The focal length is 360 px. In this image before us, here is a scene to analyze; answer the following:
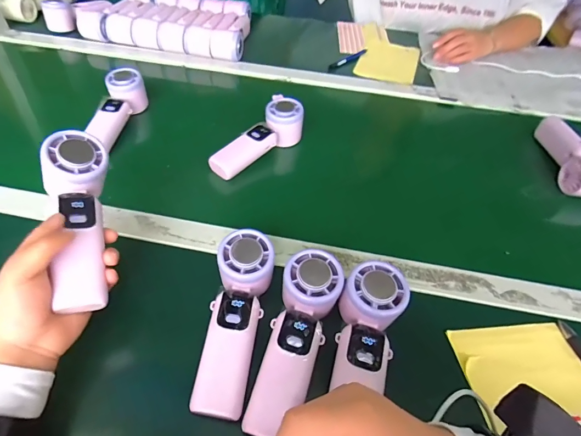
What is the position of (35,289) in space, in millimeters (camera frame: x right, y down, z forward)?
(-196, 55, 257)

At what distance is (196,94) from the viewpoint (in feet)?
2.840

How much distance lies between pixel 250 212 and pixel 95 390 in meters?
0.382

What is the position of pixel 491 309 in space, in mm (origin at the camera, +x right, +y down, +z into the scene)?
(211, 97, 397)

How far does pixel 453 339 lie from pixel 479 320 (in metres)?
0.042

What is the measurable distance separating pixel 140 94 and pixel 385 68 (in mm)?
514

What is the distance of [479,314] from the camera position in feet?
1.283

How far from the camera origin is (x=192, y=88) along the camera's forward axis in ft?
2.812

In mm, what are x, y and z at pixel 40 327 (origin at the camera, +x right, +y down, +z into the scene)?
(-194, 85, 260)

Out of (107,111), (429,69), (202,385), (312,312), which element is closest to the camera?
(202,385)

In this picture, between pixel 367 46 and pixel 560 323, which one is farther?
pixel 367 46

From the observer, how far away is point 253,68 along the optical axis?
0.734 m

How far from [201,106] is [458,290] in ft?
2.375

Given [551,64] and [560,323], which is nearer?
[560,323]

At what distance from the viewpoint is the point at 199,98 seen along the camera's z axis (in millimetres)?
873

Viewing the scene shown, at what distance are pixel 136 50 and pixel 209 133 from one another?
25.2 cm

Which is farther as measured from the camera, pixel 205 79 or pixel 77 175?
pixel 205 79

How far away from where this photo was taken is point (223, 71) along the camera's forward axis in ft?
2.392

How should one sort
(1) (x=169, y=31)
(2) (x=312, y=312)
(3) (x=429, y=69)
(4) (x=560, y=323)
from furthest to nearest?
(3) (x=429, y=69), (1) (x=169, y=31), (4) (x=560, y=323), (2) (x=312, y=312)

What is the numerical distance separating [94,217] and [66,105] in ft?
3.258

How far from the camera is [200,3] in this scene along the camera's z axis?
82.8cm

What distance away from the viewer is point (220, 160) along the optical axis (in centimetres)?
48.9

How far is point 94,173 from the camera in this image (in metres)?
0.322
